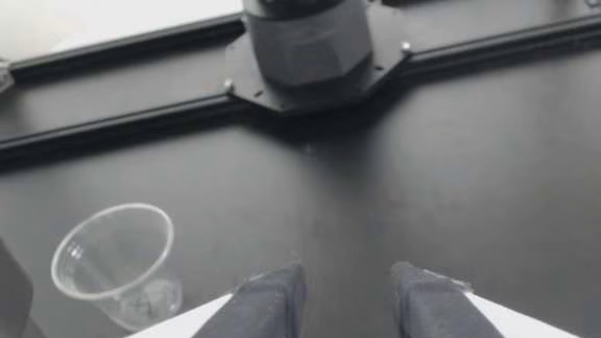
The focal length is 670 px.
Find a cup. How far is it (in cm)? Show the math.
Location: (107, 265)
Opposite edges: (106, 208), (122, 326)
Size in pixels = √((122 − 106)² + (326 − 208)²) = 119 px
Physical size ≈ 9.3 cm
Depth = focal length × physical size / size in pixels = 670 × 9.3 / 119 = 52.4 cm
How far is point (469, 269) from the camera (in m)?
0.51
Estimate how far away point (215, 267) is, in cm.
54.8
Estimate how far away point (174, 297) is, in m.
0.53
